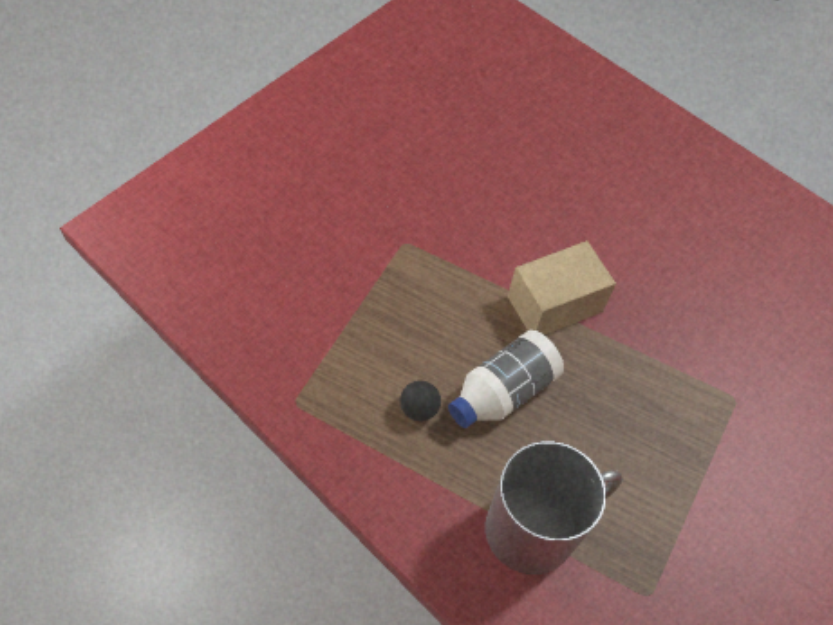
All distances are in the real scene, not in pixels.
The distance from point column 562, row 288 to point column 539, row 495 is 22 centimetres.
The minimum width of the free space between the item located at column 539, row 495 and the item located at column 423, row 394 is 10 centimetres.
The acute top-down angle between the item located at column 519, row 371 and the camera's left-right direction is 39°.
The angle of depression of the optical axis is 59°.
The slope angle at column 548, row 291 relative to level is 0°.
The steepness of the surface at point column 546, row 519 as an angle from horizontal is 0°.
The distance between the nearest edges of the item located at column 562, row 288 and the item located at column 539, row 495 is 17 centimetres.
